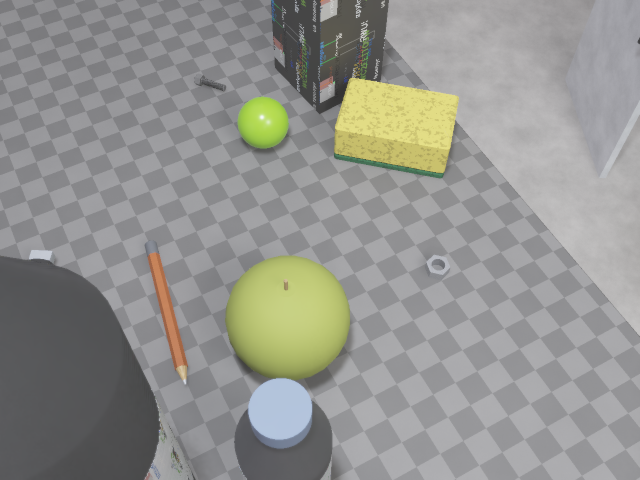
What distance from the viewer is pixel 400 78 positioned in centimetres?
66.8

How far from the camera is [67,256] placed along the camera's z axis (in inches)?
22.00

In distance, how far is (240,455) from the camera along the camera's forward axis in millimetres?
369

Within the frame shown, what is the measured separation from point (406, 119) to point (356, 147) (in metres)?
0.046

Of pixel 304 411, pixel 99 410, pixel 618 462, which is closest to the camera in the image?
pixel 99 410

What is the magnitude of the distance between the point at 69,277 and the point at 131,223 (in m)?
0.316

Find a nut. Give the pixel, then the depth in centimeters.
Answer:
(439,262), 55.3 centimeters

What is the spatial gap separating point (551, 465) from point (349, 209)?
0.791ft

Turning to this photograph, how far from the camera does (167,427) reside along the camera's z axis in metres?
0.350

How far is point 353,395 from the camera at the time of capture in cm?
49.8

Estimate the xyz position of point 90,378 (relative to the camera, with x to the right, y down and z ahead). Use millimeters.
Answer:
(-78, 47, 246)

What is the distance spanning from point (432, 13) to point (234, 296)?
1.445m

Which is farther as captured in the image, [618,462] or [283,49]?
[283,49]

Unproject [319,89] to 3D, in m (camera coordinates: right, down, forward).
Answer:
(0.000, -0.128, 0.617)

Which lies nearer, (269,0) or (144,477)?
(144,477)

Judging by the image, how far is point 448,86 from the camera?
63.58 inches

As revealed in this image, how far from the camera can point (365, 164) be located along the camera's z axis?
610 millimetres

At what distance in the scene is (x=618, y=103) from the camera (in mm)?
1369

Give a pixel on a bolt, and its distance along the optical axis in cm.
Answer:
[204, 81], 65.5 cm
